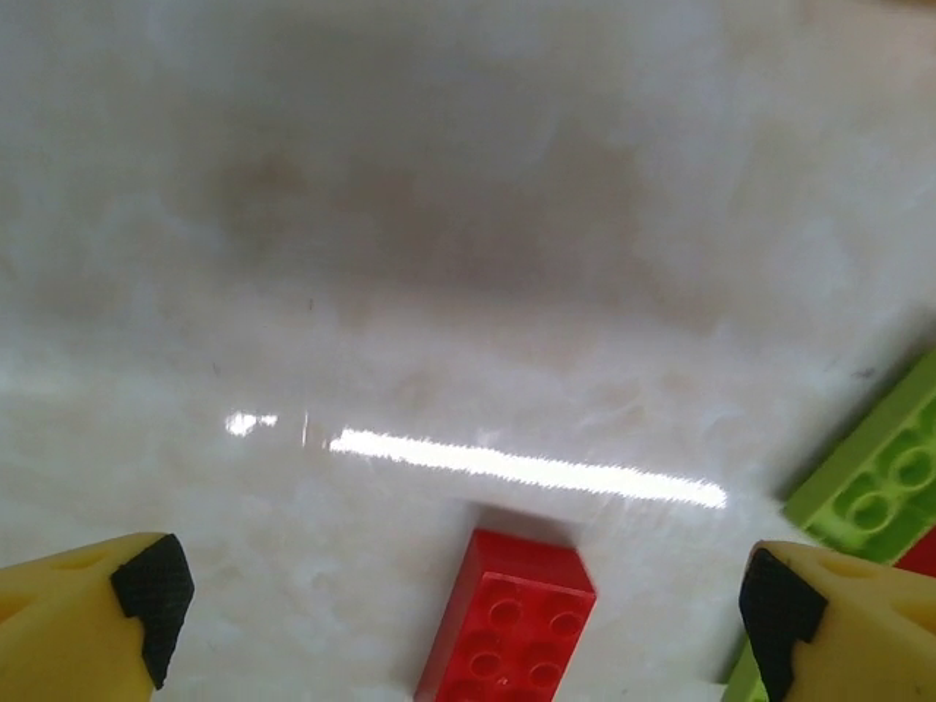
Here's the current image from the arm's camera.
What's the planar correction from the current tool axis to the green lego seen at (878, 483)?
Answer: 11.3 centimeters to the right; 2.7 centimeters down.
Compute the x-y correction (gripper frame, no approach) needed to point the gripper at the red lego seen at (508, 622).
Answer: 1.2 centimeters to the right; 5.5 centimeters down.
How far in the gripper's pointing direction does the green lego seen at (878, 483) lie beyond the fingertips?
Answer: Approx. 5.6 centimeters.
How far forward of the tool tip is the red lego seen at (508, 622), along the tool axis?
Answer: Approx. 3.3 centimeters.
